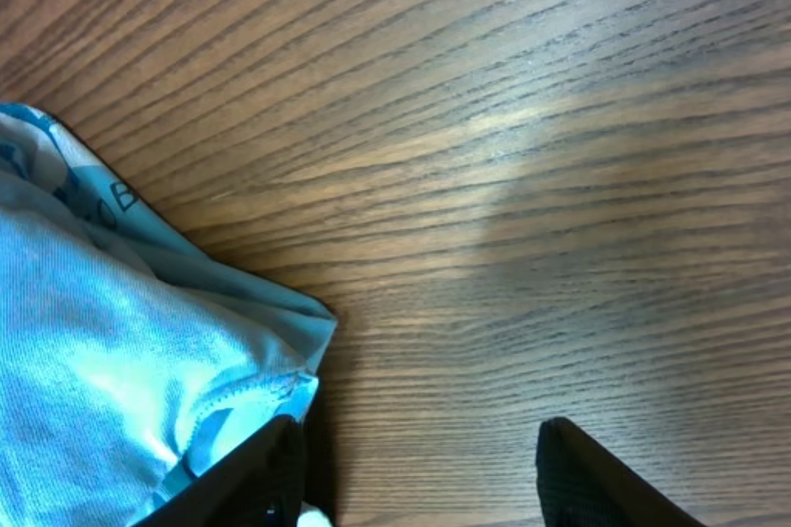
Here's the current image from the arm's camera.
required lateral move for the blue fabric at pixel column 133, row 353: left
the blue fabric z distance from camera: 0.18 m
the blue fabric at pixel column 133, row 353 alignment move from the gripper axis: left 0.10 m, down 0.03 m
